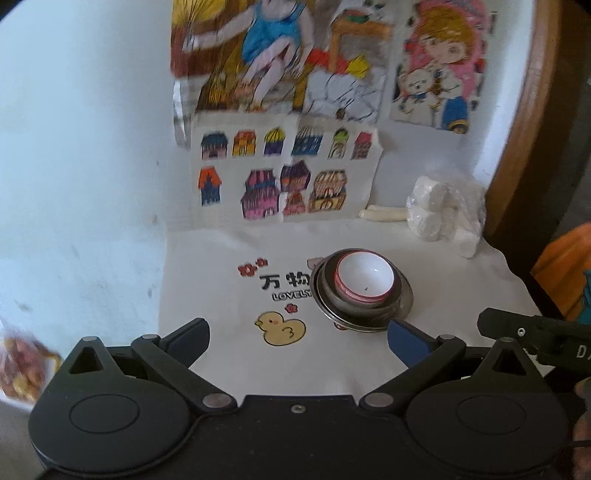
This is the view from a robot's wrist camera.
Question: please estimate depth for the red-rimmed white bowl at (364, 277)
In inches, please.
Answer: 16.2 in.

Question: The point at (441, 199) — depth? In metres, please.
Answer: 0.533 m.

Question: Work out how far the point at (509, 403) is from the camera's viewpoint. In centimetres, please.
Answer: 4.6 cm.

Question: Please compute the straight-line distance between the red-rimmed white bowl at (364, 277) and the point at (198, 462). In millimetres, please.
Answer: 391 mm.

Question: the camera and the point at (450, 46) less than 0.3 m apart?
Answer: No.

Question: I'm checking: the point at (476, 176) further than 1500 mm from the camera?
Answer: No.

